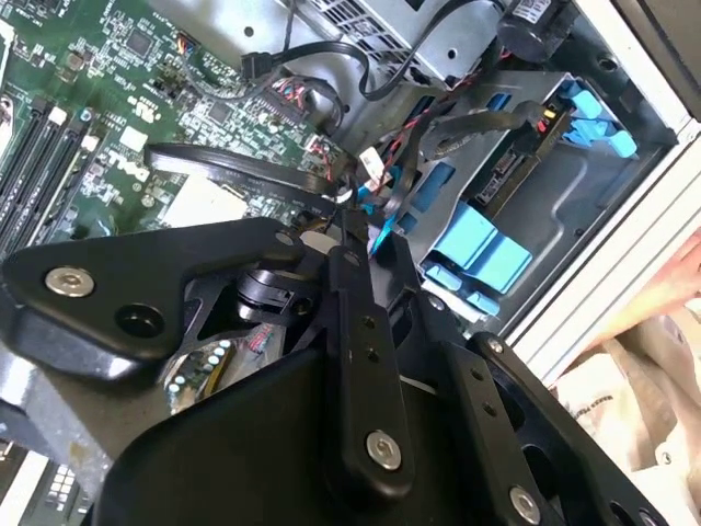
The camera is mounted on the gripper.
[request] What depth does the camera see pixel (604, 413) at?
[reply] 23.9in.
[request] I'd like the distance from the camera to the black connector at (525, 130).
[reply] 7.9in.
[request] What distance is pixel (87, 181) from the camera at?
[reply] 11.0in.
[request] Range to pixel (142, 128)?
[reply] 10.9in.
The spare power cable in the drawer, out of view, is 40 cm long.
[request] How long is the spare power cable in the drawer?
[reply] 40 cm
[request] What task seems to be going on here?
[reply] A gripper seems to be working on the cables or parts inside an open computer case.
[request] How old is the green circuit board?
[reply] Can't tell from the photo.
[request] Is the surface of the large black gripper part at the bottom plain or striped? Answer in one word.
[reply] Plain
